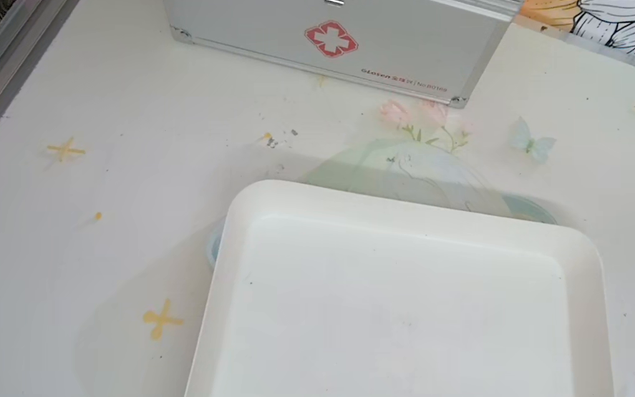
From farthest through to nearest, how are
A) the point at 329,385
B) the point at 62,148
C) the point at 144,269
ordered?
the point at 62,148 > the point at 144,269 > the point at 329,385

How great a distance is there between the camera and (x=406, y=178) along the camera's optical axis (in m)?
0.383

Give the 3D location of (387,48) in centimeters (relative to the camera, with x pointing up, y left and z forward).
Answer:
(10.9, -5.5, 36.4)

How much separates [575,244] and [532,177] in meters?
0.073

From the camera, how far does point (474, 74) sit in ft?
1.196

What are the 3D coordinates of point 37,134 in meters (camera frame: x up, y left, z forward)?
(0.043, 0.188, 0.386)

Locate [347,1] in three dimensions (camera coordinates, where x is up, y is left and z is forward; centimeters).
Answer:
(12.9, -2.3, 33.3)

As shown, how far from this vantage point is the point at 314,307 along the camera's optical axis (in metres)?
0.343

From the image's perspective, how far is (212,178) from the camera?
0.378m

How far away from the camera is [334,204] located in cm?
35.7

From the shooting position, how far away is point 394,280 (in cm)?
35.1

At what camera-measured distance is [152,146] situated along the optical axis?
38.5 cm

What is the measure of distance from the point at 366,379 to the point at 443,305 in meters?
0.072

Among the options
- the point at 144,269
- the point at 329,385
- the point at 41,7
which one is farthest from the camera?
the point at 41,7

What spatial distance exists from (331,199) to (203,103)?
0.417 feet

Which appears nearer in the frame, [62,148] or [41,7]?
[62,148]

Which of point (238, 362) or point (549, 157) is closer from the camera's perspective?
point (238, 362)

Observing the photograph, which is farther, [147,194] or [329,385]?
[147,194]

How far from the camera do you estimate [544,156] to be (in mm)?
396

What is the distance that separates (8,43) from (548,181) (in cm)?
46.9

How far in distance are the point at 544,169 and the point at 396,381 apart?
21.0 cm

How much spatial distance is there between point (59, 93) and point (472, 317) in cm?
33.8

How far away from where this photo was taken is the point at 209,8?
14.80 inches
